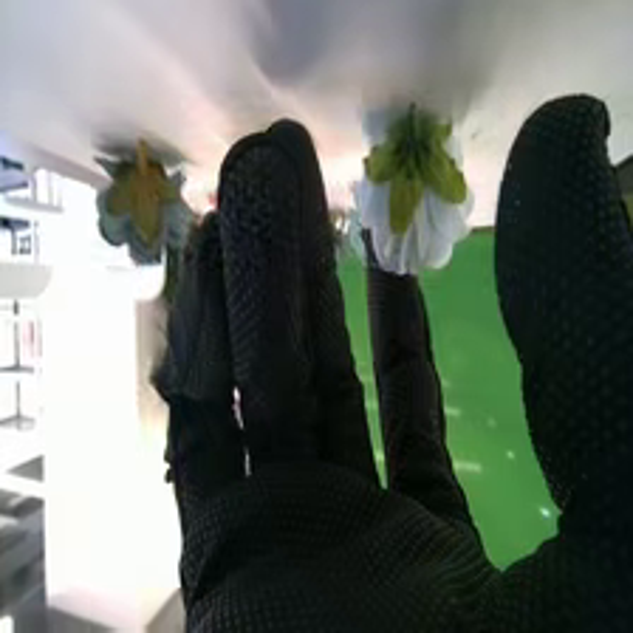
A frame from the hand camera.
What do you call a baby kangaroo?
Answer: A baby kangaroo is called a joey.
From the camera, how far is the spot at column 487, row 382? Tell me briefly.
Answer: Looks like 1.19 m.
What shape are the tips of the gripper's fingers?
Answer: Rounded
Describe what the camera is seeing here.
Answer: A black textured robotic or gloved hand reaches toward a pale surface with white and green flower-like objects, with a green area and a bright room behind.
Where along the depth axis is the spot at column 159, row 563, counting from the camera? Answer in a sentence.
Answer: The depth is 2.85 m.
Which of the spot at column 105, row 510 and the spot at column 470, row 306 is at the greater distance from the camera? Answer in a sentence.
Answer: The spot at column 105, row 510 lies farther out.
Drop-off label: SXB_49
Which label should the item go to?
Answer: It should go to SXB_49.
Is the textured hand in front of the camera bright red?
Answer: No, it's black.
